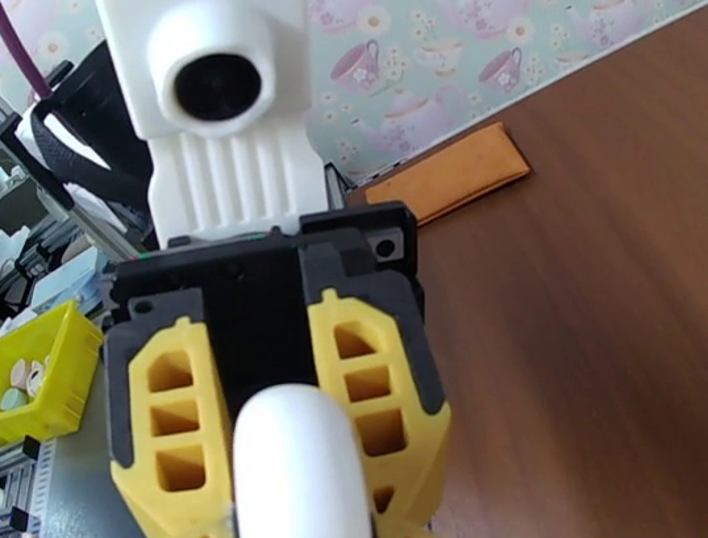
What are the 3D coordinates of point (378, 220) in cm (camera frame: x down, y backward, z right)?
(-1.4, -16.5, 0.7)

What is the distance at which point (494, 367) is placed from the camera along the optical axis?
1.350ft

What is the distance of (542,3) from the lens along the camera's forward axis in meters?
0.60

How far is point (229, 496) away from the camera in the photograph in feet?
0.33

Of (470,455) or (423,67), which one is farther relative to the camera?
(423,67)

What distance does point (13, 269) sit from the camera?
102.2 cm

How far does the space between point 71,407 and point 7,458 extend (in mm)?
155

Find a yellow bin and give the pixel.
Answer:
(41, 386)

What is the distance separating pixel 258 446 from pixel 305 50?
0.271ft

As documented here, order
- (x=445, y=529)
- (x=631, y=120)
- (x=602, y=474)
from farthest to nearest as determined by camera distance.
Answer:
(x=631, y=120)
(x=445, y=529)
(x=602, y=474)

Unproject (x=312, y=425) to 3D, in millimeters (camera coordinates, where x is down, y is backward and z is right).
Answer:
(24, -82, -6)

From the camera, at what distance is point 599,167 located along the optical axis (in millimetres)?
481

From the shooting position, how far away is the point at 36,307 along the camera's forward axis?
0.83 m

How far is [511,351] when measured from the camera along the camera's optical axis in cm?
41.3

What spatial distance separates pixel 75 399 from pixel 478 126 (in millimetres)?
585

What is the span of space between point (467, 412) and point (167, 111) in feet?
1.14

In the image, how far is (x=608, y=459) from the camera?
12.60 inches

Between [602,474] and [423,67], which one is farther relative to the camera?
[423,67]
